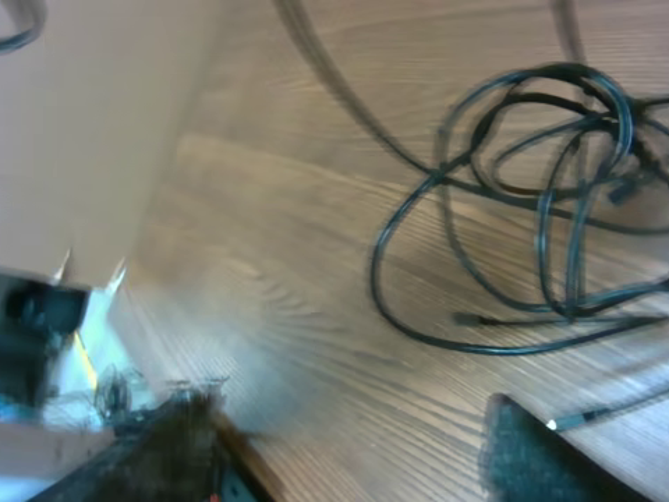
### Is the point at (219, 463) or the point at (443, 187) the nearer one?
the point at (443, 187)

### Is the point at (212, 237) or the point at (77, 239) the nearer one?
the point at (212, 237)

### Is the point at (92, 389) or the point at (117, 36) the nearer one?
the point at (117, 36)

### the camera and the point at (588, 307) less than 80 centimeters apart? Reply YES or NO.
YES

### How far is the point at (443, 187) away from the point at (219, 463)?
40.9 centimeters

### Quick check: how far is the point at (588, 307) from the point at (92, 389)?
332.8 centimeters

